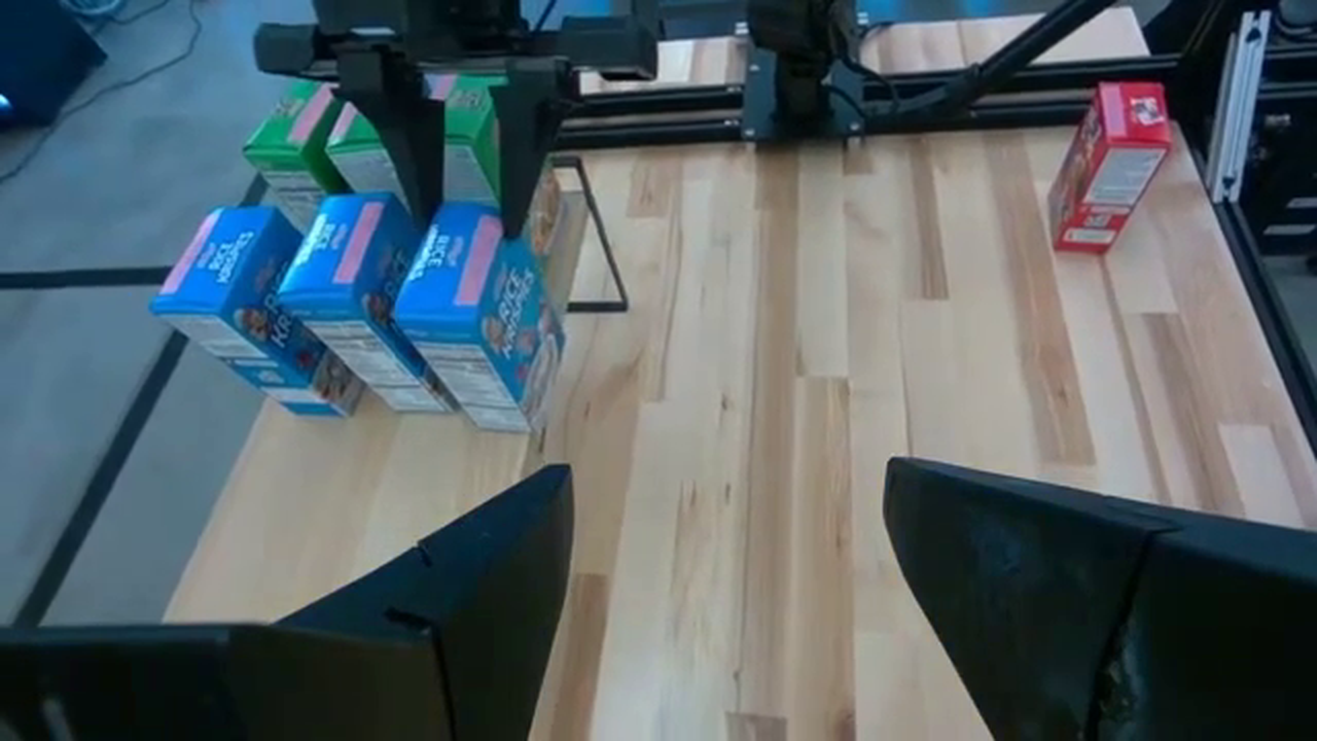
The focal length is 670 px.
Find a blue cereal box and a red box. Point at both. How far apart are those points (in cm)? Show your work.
Blue cereal box: at (474, 309), depth ≈ 30.8 cm
Red box: at (1122, 136), depth ≈ 49.1 cm
Gap across the image ≈ 45.4 cm
Depth gap = 49.1 − 30.8 = 18.3 cm
Distance = √(gap across the image² + depth gap²) = √(45.4² + 18.3²) = 48.9 cm
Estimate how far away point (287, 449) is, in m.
0.425
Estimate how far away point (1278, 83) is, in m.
0.624
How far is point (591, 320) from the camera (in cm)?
63.2
